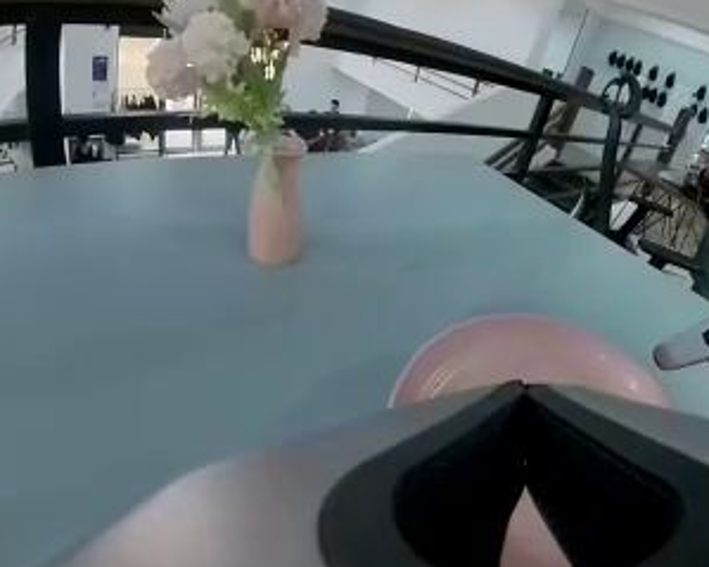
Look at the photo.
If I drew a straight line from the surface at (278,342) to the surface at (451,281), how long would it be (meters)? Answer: approx 0.219 m
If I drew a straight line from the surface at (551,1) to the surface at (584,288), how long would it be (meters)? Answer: approx 4.958 m
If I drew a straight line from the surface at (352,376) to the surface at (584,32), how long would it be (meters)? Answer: approx 6.477 m
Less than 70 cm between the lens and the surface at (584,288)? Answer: yes
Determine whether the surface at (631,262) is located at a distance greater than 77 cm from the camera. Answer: no
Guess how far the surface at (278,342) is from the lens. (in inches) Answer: Its depth is about 13.7 in.
